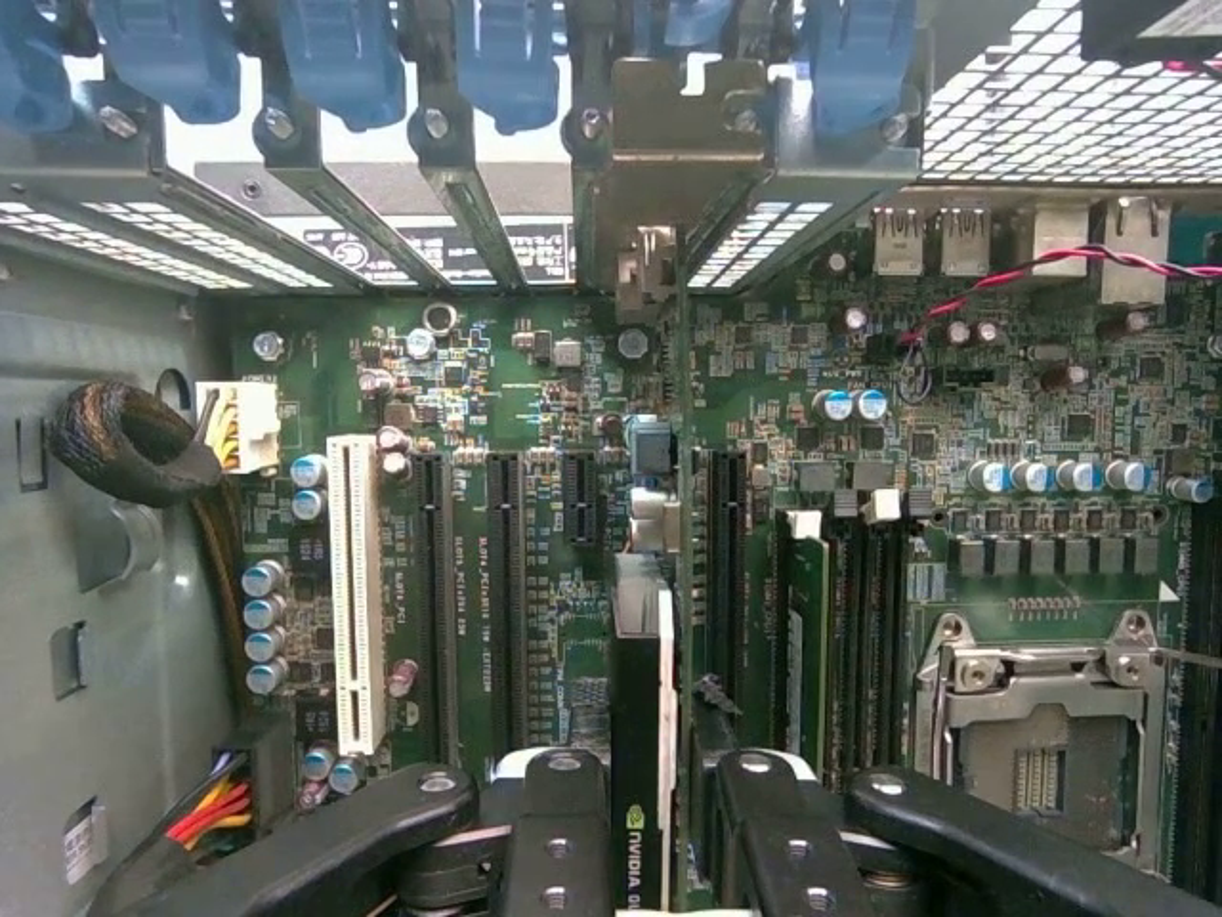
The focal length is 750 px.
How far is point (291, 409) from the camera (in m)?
0.207
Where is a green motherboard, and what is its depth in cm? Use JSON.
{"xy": [478, 383], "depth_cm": 20.9}
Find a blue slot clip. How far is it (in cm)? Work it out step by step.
Pixel: (505, 60)
Edges: (457, 67), (556, 67)
Span in pixels = 556 - 457 = 99 px
Real span ≈ 1.2 cm
Distance from the camera = focal length × real span / span in pixels = 750 × 1.2 / 99 = 9.1 cm
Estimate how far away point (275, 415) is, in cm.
20.4
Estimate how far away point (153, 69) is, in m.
0.086
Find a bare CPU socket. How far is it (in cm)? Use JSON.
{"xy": [1039, 717], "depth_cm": 22.0}
